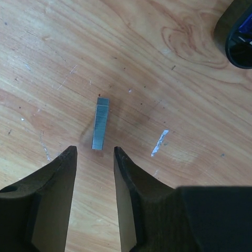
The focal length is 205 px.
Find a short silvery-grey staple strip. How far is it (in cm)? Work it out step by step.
Pixel: (100, 123)
Edges: (96, 149), (103, 97)
Size in pixels = sqrt((103 - 96)^2 + (149 - 97)^2) = 52 px
True size: about 3.7 cm
Depth = focal length * true size / size in pixels = 205 * 3.7 / 52 = 14.6 cm
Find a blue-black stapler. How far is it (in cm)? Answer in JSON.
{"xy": [250, 36], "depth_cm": 9.3}
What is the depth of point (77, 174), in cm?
17.6
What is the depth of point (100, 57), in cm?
12.7
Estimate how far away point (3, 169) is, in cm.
17.9
